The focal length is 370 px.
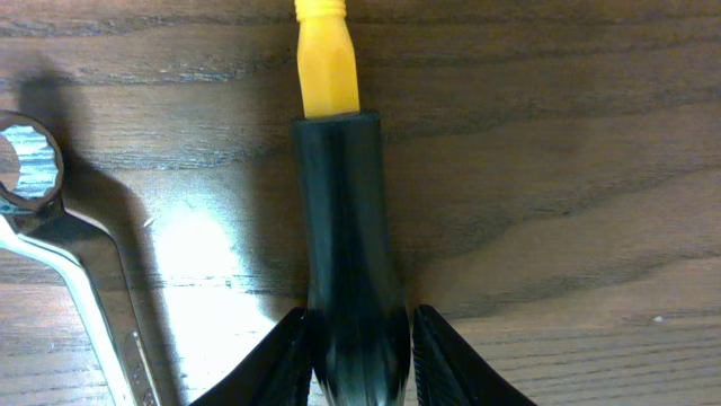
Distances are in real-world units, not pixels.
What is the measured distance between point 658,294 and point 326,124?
0.107 m

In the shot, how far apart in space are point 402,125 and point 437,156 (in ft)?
0.036

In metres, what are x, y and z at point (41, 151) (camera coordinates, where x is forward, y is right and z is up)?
(0.074, -0.065, 0.010)

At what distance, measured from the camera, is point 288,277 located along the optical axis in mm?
93

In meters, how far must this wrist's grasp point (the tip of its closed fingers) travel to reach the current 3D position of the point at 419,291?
0.020

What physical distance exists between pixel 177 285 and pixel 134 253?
0.042ft

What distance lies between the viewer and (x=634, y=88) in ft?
0.276

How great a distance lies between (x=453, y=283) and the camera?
9.7 centimetres

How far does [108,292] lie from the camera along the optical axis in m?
0.080

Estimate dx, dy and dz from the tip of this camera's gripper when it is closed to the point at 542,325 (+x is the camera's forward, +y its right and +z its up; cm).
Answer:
(0.9, 5.3, -0.1)

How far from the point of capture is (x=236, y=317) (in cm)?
9.5

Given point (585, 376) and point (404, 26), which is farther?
point (585, 376)

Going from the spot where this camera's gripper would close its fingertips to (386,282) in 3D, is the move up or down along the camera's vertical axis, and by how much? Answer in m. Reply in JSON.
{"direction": "up", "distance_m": 0.017}

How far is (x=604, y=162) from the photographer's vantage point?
90mm

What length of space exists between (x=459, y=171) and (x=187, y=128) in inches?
2.46

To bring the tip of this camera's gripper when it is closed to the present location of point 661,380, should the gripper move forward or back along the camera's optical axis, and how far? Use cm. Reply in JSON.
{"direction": "forward", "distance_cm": 2.0}

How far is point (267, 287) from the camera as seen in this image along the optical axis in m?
0.093

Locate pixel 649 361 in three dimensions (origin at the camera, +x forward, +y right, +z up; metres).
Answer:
(0.112, 0.090, -0.049)

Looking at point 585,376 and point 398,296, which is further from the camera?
point 585,376

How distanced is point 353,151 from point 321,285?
30mm

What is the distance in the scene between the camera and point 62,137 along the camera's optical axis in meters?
0.078

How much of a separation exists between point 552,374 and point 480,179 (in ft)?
0.226

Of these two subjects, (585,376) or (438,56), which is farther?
(585,376)

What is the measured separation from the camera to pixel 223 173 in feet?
0.272

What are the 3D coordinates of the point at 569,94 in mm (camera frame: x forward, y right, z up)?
(83, 49, 25)
